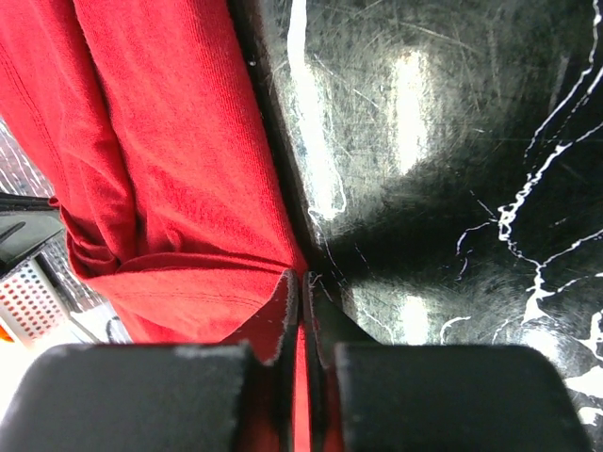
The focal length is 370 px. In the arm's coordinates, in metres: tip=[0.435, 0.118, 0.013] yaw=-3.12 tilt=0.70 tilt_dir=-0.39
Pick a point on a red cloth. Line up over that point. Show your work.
Red cloth: at (126, 96)
Going straight down, the gripper lands at: (307, 272)
Offset right in the picture: about -0.086 m
Offset up in the picture: about 0.060 m
Picture right, in the arm's axes = (cos(yaw), sin(yaw)) = (cos(-3.12), sin(-3.12)) = (-1.000, -0.022)
Picture up, in the arm's axes = (-sin(yaw), cos(yaw)) = (0.022, -1.000)
Move = offset right * picture right + offset up * picture up = -0.086 * (-1.000, -0.022) + 0.060 * (0.022, -1.000) = (0.087, -0.058) m
Goal = tip + move = (0.435, 0.118) + (0.087, -0.058) = (0.522, 0.060) m
Distance to move = sqrt(0.087^2 + (-0.058)^2) = 0.105 m
Lined up before moving (within 0.02 m)? 0.105 >= 0.02, so no
